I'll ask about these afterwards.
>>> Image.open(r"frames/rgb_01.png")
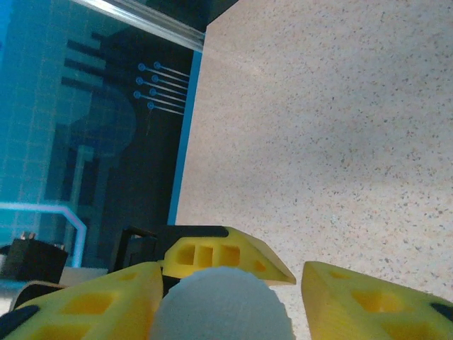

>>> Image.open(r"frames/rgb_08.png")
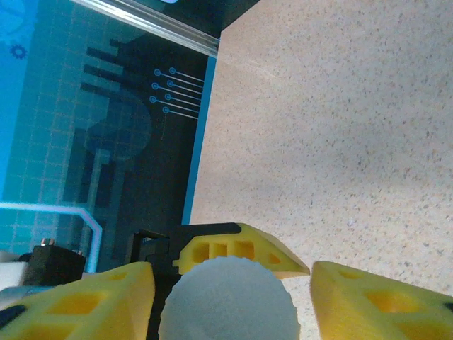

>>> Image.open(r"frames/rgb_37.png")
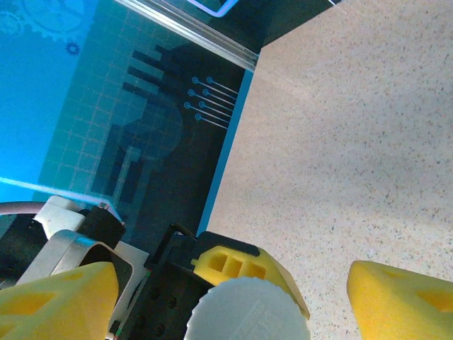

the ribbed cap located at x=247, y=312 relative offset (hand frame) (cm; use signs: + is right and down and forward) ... +0.5, +0.7, -0.9
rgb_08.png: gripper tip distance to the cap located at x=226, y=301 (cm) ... 0.9
